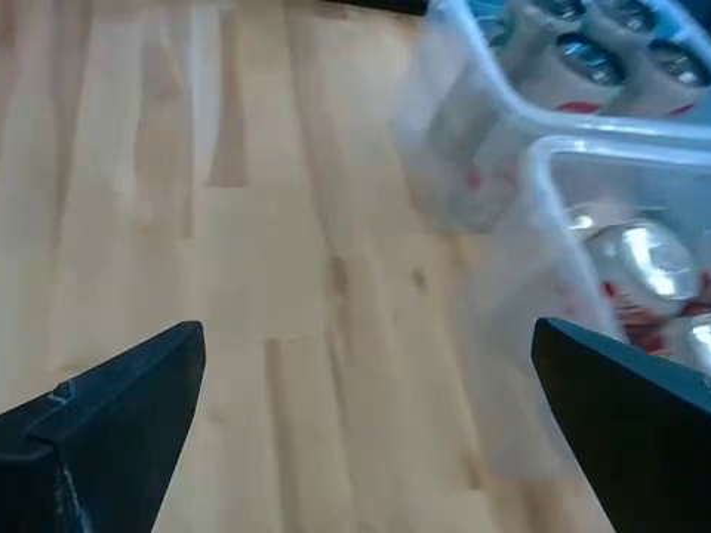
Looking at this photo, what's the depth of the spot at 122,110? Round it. 38 centimeters
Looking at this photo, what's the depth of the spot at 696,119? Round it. 40 centimeters
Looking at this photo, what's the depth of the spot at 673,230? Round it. 34 centimeters
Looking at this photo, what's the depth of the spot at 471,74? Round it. 31 centimeters
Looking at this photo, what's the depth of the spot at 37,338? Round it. 28 centimeters
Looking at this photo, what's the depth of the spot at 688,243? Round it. 34 centimeters
